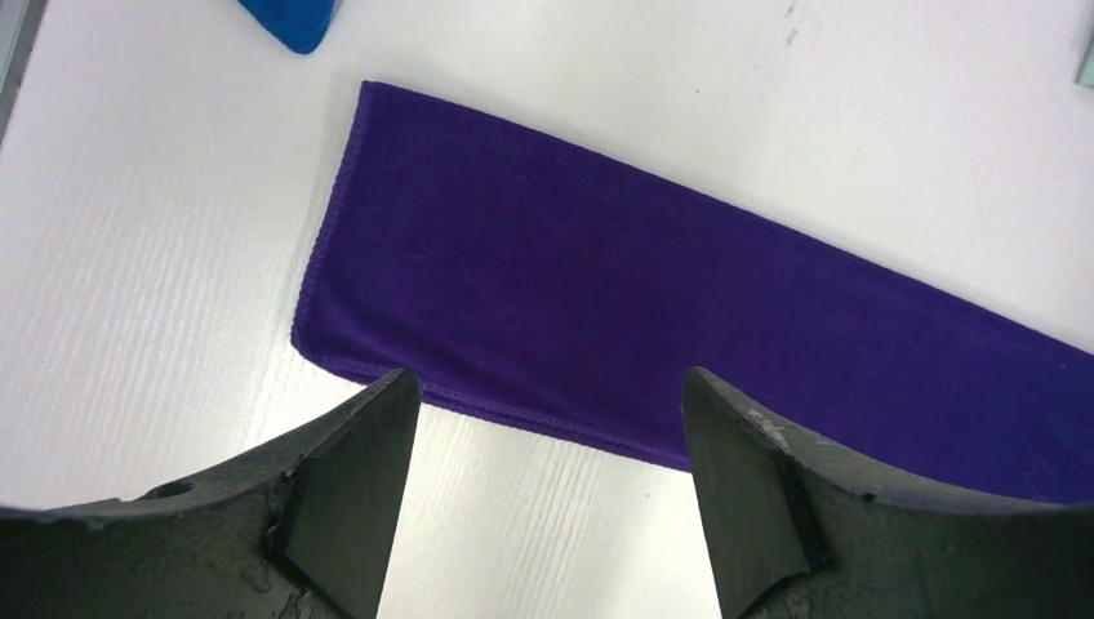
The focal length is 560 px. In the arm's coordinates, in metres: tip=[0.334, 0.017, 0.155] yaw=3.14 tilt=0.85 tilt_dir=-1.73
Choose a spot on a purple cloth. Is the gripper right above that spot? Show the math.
Purple cloth: pixel (525, 271)
Where the gripper would land: (504, 334)
Error right in the picture ~ 0.012 m
Error up in the picture ~ 0.032 m
Picture right, in the arm's axes = (cos(yaw), sin(yaw)) = (cos(3.14), sin(3.14)) = (-1.000, 0.002)
Picture up, in the arm's axes = (-sin(yaw), cos(yaw)) = (-0.002, -1.000)
Move = error right * picture right + error up * picture up = 0.012 * (-1.000, 0.002) + 0.032 * (-0.002, -1.000) = (-0.012, -0.032) m
New position = tip + move = (0.334, 0.017) + (-0.012, -0.032) = (0.322, -0.015) m
Length of the move = sqrt((-0.012)**2 + (-0.032)**2) = 0.034 m
Lined up (within 0.02 m)? 0.034 >= 0.02, so no
